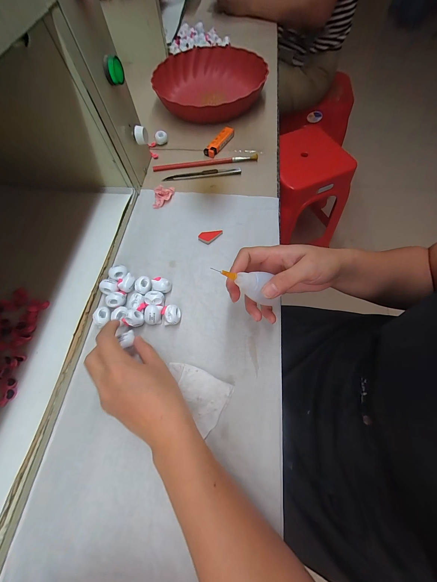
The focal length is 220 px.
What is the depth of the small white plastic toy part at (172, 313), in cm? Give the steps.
Edges: (172, 304), (172, 325)
Physical span ≈ 2.7 cm
Span in the image = 325 - 304 = 21 px
Distance from the camera = focal length · physical span / span in the image = 220 · 2.7 / 21 = 28.3 cm
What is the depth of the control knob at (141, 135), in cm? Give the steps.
Edges: (140, 125), (140, 145)
Physical span ≈ 3.3 cm
Span in the image = 145 - 125 = 20 px
Distance from the camera = focal length · physical span / span in the image = 220 · 3.3 / 20 = 36.3 cm
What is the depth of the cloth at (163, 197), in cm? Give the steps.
Edges: (159, 185), (159, 208)
Physical span ≈ 3.9 cm
Span in the image = 208 - 185 = 23 px
Distance from the camera = focal length · physical span / span in the image = 220 · 3.9 / 23 = 37.3 cm
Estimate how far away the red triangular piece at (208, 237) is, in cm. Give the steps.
Edges: (198, 235), (222, 232)
Physical span ≈ 3.8 cm
Span in the image = √((222 - 198)² + (235 - 232)²) = 24 px
Distance from the camera = focal length · physical span / span in the image = 220 · 3.8 / 24 = 34.8 cm
